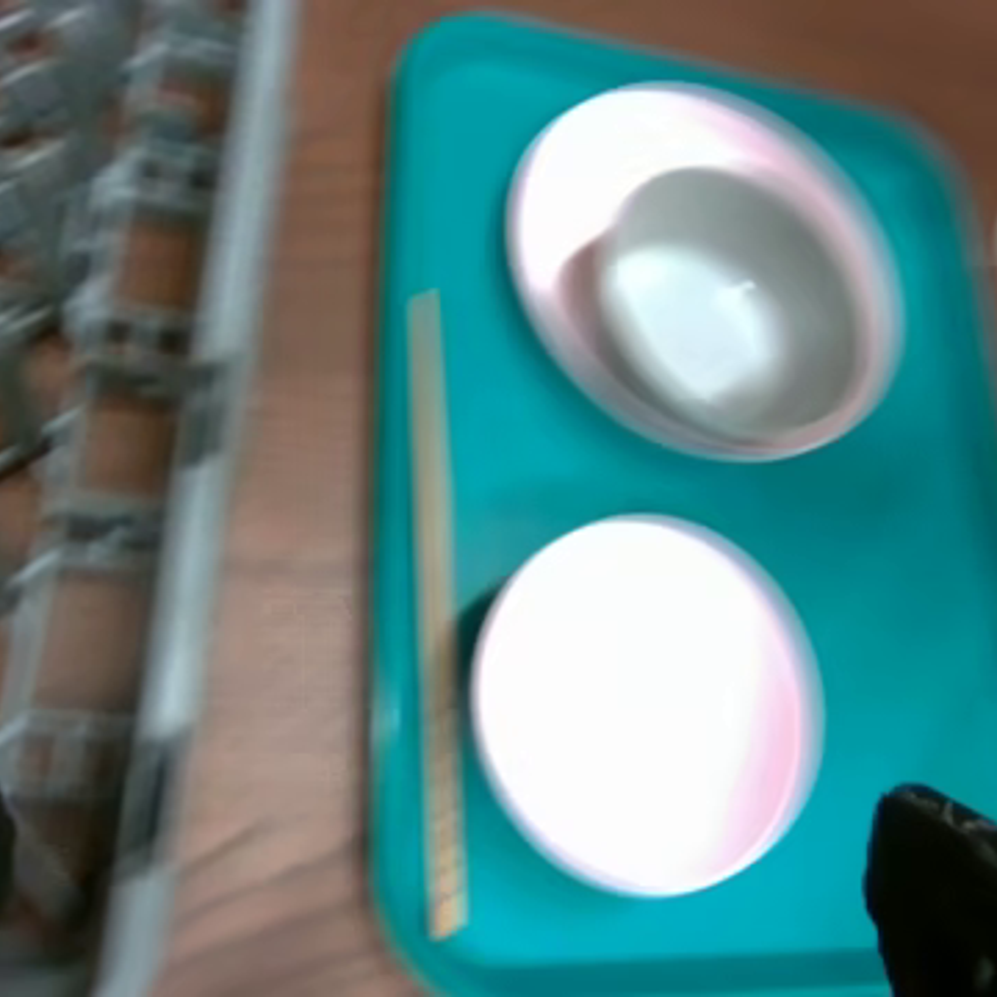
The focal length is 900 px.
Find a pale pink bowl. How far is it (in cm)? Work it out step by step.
Position in the image: (643, 702)
Edges: (643, 516), (643, 895)
Span in the image = 895 - 516 = 379 px
True span ≈ 12.1 cm
Distance = focal length × true span / span in the image = 900 × 12.1 / 379 = 28.7 cm
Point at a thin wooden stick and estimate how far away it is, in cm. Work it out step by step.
Position in the image: (436, 610)
Edges: (423, 295), (447, 934)
Span in the image = √((447 - 423)² + (934 - 295)²) = 639 px
True span ≈ 23.9 cm
Distance = focal length × true span / span in the image = 900 × 23.9 / 639 = 33.7 cm
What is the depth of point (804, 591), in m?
0.38
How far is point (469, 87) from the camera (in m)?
0.42
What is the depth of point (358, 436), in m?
0.35
